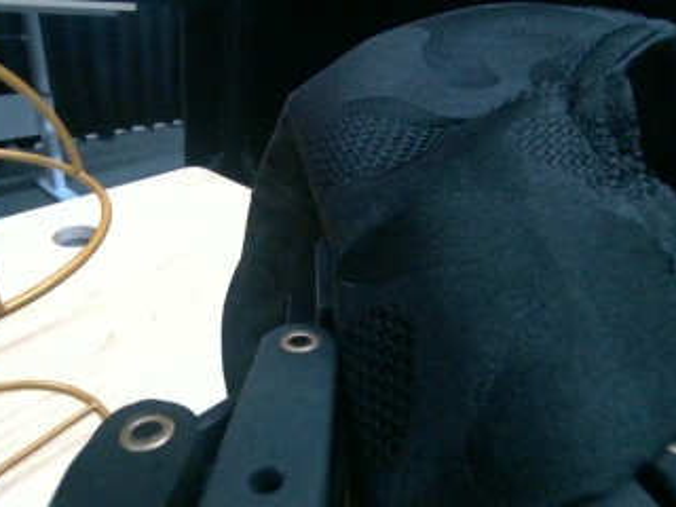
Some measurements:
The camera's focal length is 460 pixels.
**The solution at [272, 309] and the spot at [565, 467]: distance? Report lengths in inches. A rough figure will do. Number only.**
Solution not found.

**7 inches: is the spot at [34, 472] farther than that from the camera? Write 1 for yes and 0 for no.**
1

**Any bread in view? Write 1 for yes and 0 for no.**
0

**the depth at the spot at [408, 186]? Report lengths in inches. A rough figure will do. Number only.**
3

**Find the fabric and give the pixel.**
[522, 263]

